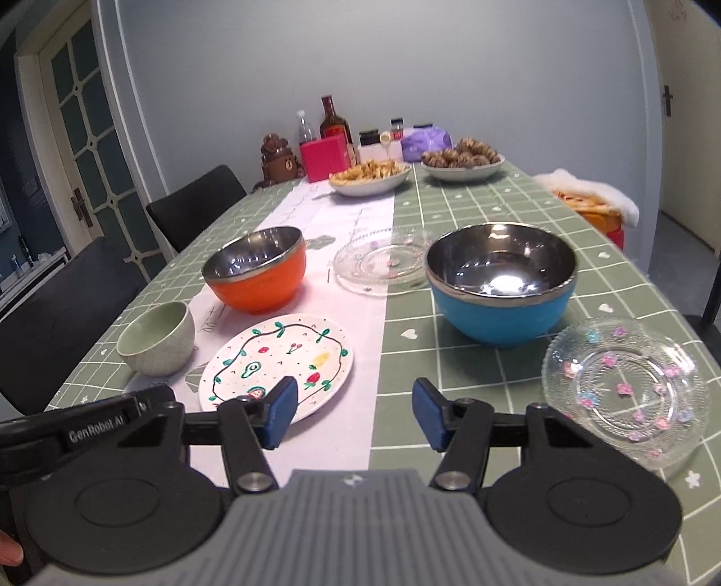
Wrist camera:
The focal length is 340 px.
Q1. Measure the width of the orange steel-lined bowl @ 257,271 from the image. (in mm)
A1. approximately 112 mm

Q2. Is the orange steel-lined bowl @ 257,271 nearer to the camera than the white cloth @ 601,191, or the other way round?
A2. the orange steel-lined bowl

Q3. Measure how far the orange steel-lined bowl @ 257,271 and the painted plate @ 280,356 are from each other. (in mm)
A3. approximately 90 mm

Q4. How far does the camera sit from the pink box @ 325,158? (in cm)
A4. approximately 89.7 cm

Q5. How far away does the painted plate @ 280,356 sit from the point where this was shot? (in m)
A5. approximately 0.312 m

